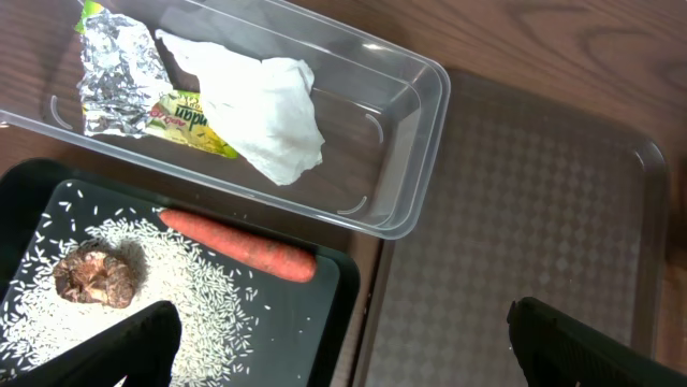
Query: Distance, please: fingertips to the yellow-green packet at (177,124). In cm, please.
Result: 25.7 centimetres
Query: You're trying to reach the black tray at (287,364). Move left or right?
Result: left
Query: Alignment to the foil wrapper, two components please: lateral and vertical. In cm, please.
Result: 18.2 centimetres left; 2.7 centimetres up
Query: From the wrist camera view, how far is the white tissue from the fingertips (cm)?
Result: 23.2 centimetres
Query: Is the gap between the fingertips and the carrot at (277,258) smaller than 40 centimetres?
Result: yes
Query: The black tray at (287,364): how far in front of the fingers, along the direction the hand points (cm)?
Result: 13.4 centimetres
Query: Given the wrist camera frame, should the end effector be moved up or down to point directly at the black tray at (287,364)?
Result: down
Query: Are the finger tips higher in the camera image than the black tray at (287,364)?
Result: yes
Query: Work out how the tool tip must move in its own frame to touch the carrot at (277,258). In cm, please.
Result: 5.5 centimetres left; 10.0 centimetres down; 16.1 centimetres forward
